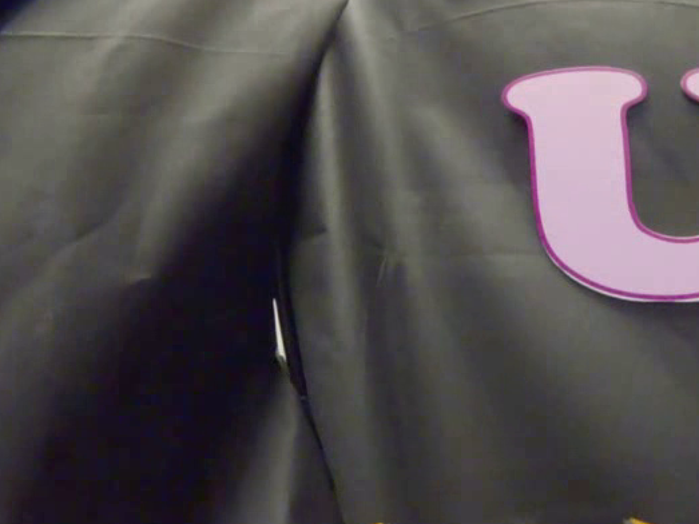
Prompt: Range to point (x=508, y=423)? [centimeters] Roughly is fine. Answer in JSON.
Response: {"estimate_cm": 29}

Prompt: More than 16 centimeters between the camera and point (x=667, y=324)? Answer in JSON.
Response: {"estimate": true}

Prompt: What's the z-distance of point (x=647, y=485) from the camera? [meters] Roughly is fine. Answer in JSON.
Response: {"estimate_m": 0.23}

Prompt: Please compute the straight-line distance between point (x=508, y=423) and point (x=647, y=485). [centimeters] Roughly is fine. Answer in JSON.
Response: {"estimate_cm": 13}

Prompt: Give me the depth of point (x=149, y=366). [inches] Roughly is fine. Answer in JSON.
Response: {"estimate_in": 11}

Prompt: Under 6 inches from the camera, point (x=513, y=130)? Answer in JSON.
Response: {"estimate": false}

